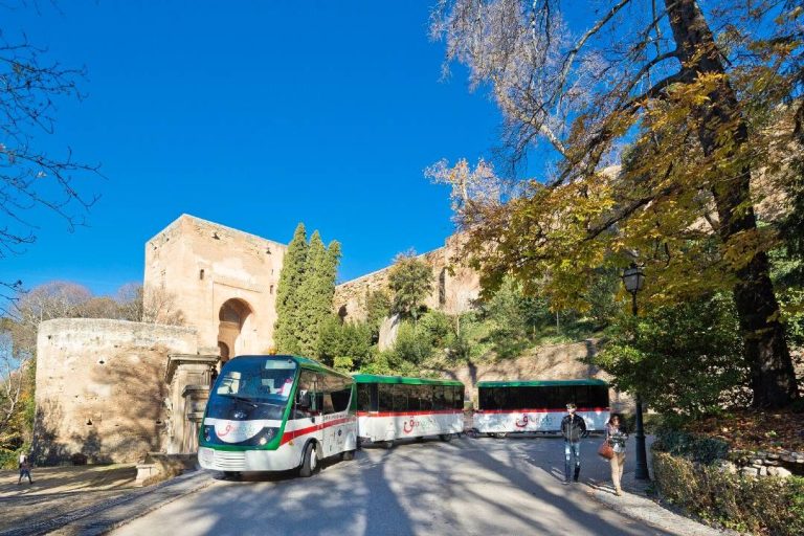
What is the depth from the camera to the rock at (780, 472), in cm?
594.9
